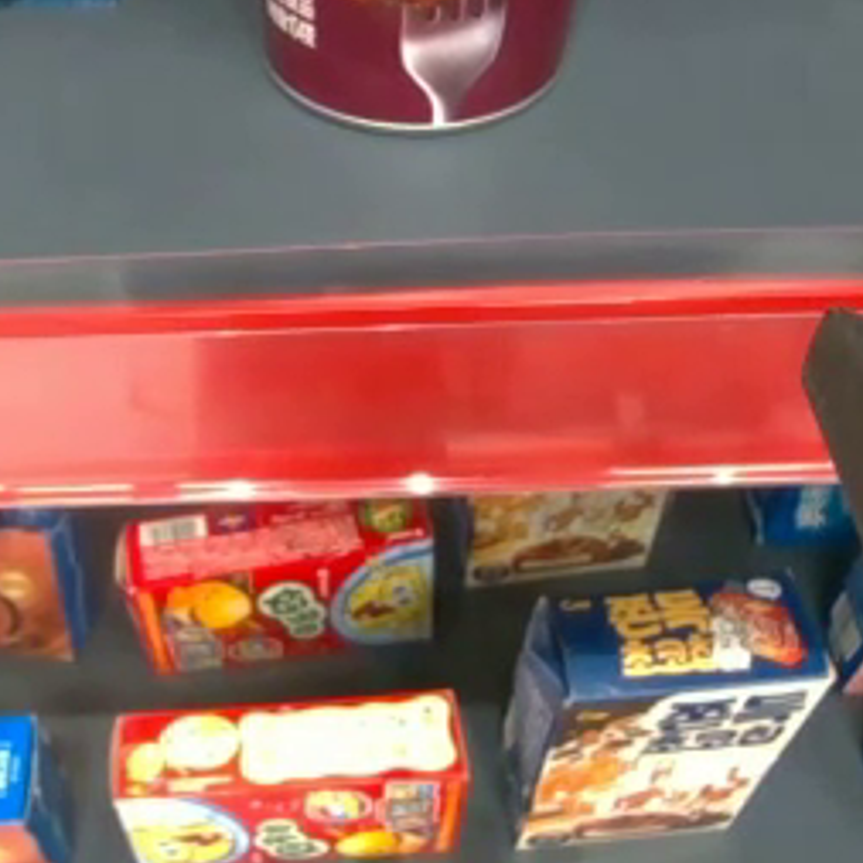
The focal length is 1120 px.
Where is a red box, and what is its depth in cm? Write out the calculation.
Position in the image: (325, 779)
Opposite edges: (114, 796), (464, 770)
Apparent size = √((464 - 114)² + (796 - 770)²) = 351 px
Physical size ≈ 14.2 cm
Depth = focal length · physical size / apparent size = 1120 · 14.2 / 351 = 45.3 cm
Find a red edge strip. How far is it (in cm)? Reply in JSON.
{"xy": [581, 383], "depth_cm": 20.6}
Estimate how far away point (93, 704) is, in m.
0.546
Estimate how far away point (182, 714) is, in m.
0.465
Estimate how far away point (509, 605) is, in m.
0.564
